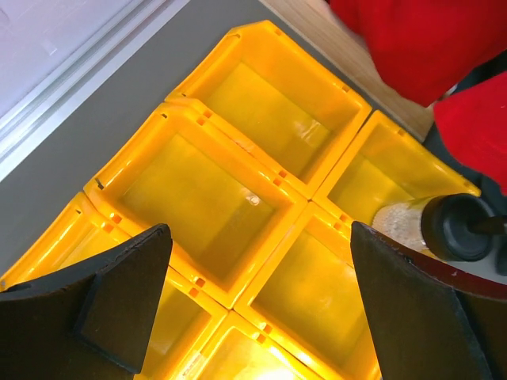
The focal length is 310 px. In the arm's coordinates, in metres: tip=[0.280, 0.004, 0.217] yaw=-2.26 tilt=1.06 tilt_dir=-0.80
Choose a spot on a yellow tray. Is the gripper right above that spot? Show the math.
Yellow tray: pixel (287, 110)
Spot straight below the gripper: (225, 239)
Gap right in the picture ~ 0.073 m
Gap up in the picture ~ 0.156 m
Picture right, in the arm's axes = (cos(yaw), sin(yaw)) = (cos(-2.26), sin(-2.26)) = (-0.636, -0.772)
Picture up, in the arm's axes = (-sin(yaw), cos(yaw)) = (0.772, -0.636)
Move = gap right * picture right + gap up * picture up = 0.073 * (-0.636, -0.772) + 0.156 * (0.772, -0.636) = (0.074, -0.156) m
Target = tip + move = (0.280, 0.004) + (0.074, -0.156) = (0.354, -0.152) m
Length of the move = sqrt(0.074**2 + (-0.156)**2) = 0.173 m
Lined up (within 0.02 m)? 0.173 >= 0.02, so no
